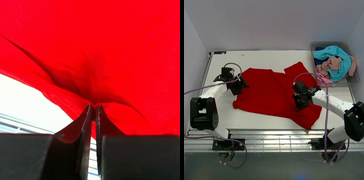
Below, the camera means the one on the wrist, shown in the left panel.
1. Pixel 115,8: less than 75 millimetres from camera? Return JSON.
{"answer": false}
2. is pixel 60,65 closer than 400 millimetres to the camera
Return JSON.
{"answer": true}
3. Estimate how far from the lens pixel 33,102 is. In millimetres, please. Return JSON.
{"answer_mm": 224}
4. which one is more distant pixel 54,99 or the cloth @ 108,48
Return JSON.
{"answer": "pixel 54,99"}
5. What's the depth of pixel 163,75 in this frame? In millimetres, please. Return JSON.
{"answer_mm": 159}
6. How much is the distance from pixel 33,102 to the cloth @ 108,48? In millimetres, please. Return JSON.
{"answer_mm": 139}
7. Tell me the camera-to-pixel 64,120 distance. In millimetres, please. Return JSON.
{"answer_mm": 234}
